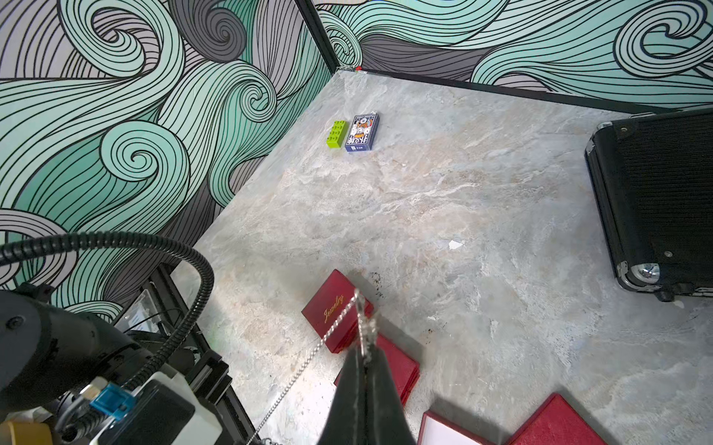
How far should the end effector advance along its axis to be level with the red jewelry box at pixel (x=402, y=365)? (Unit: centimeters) Around 14.7 cm
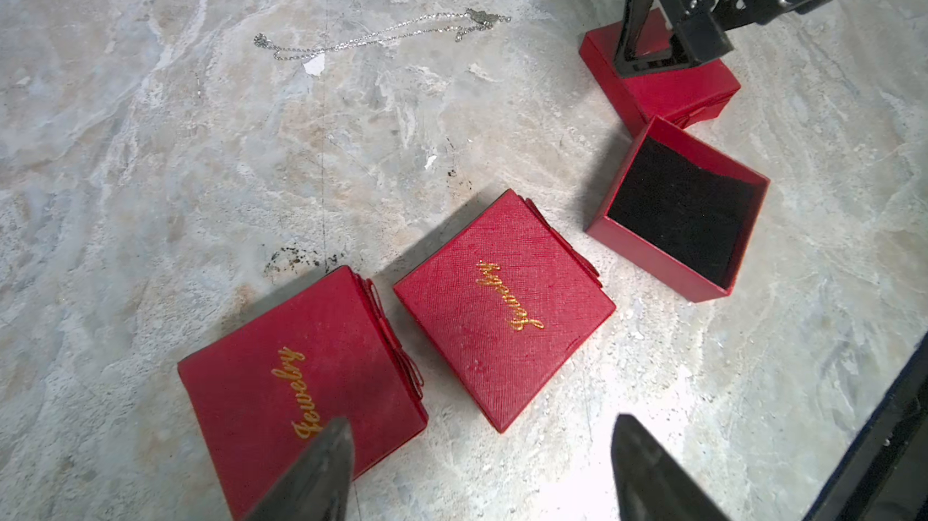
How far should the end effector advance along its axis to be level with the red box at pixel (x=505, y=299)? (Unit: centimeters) Around 9.2 cm
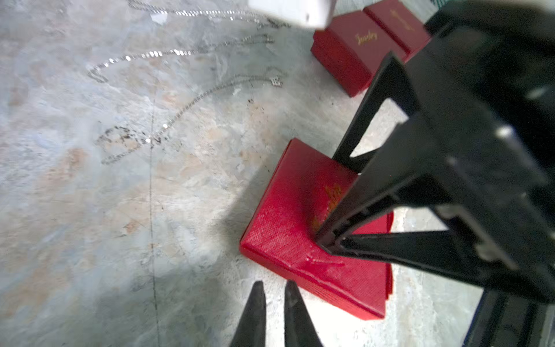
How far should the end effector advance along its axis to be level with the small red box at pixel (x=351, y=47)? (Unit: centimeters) Around 18.4 cm
